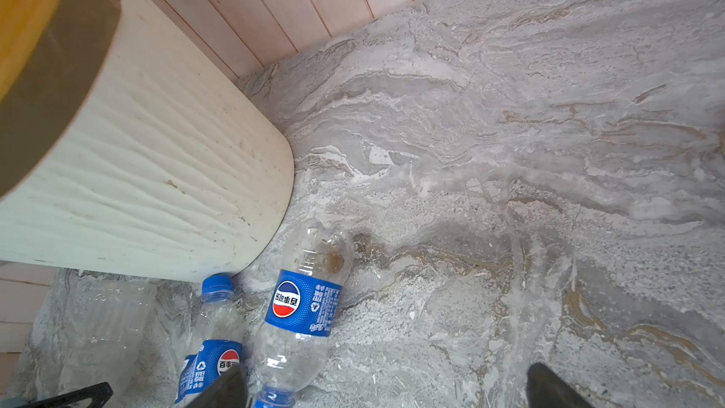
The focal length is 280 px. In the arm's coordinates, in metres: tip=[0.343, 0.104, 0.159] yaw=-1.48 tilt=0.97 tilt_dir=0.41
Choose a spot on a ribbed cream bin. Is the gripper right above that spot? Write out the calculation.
Ribbed cream bin: at (156, 194)
Spot straight below the gripper: (462, 366)
Offset right in the image ≈ -0.199 m
Offset up in the image ≈ 0.117 m
Image right, in the arm's axes = (cos(yaw), sin(yaw)) = (cos(-1.48), sin(-1.48)) = (0.091, -0.996)
Image up, in the arm's axes = (-sin(yaw), cos(yaw)) = (0.996, 0.091)
Move = offset right × image right + offset up × image up = -0.199 × (0.091, -0.996) + 0.117 × (0.996, 0.091) = (0.098, 0.209) m
New position = tip + move = (0.343, 0.104) + (0.098, 0.209) = (0.441, 0.313) m
Length of the move = √(0.098² + 0.209²) = 0.231 m
Lined up (within 0.02 m)? 0.231 ≥ 0.02, so no
